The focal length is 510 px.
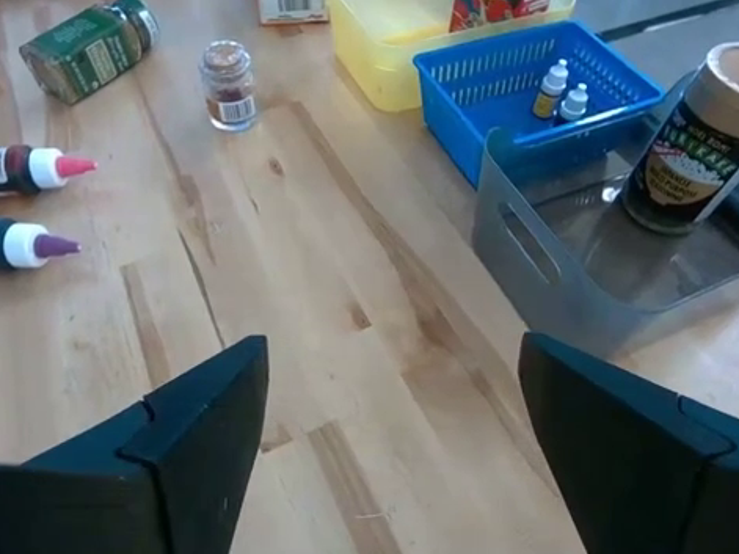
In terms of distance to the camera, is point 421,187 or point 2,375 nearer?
point 2,375

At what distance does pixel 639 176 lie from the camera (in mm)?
350

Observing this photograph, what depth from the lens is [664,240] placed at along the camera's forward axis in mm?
361

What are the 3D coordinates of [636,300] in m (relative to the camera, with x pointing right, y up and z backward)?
(0.172, -0.015, -0.333)

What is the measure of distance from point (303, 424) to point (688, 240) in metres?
0.293

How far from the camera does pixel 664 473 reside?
0.217 ft

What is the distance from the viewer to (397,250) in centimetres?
34.9

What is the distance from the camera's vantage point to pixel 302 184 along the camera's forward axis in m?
0.380

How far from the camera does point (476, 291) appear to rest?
332 millimetres

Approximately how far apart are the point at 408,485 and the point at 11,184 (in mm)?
327

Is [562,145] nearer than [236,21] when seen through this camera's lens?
Yes

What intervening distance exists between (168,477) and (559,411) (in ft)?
0.217

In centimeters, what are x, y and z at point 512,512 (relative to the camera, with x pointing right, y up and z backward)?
(7.2, -11.8, -25.8)

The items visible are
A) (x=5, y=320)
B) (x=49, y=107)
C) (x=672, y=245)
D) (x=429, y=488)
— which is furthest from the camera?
(x=49, y=107)

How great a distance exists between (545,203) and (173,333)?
272mm

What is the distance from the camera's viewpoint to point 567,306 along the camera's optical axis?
0.875ft

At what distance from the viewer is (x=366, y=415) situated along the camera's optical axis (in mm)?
283

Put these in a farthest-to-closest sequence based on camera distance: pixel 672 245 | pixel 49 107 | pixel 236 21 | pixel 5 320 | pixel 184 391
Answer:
pixel 236 21
pixel 49 107
pixel 672 245
pixel 5 320
pixel 184 391

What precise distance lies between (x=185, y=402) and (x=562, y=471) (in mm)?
66

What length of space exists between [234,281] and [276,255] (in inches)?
1.32

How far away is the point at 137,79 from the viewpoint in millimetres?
446

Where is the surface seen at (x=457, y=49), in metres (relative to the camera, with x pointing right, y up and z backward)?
(0.066, 0.172, -0.386)

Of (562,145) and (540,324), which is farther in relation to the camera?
(562,145)
